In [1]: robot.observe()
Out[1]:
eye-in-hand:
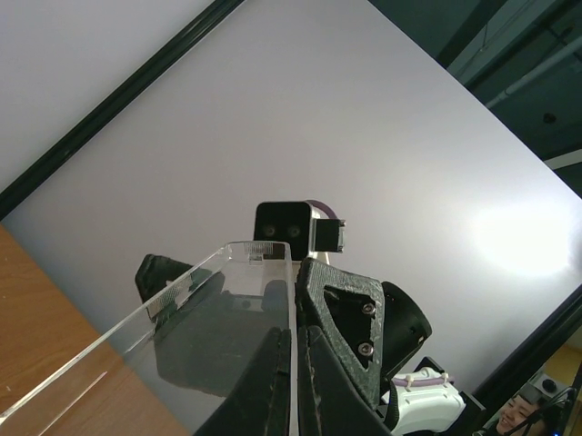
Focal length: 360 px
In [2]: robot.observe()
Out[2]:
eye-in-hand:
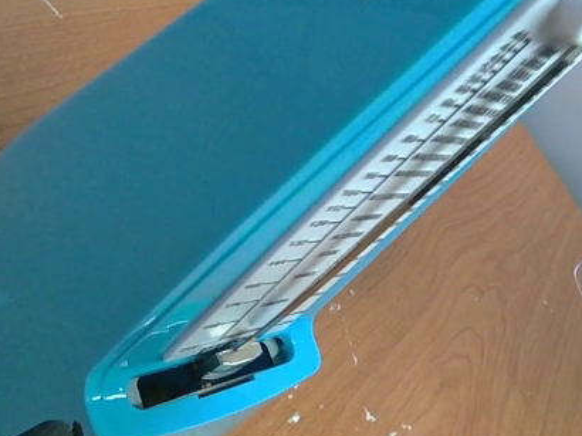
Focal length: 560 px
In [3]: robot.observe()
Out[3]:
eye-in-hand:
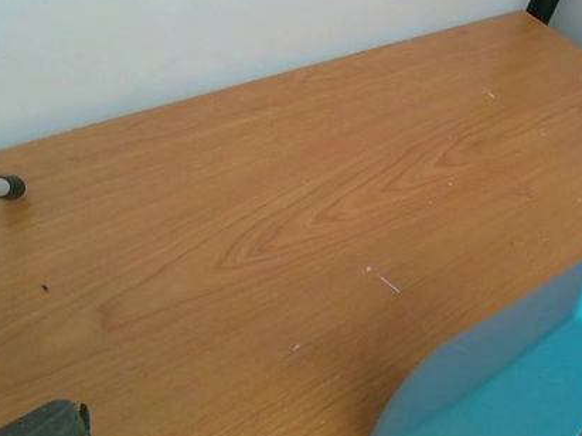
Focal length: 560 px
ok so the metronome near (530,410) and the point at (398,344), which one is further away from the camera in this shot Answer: the point at (398,344)
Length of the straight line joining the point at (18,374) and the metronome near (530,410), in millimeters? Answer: 306 mm
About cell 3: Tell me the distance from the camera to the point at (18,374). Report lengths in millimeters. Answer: 361 mm
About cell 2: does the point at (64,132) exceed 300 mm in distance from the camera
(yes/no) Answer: no
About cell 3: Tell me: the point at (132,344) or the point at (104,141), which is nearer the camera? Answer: the point at (132,344)
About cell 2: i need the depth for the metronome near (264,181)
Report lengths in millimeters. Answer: 101 mm
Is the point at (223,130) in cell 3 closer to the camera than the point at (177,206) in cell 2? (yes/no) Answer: no
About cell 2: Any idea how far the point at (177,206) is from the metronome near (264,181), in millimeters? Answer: 23 mm
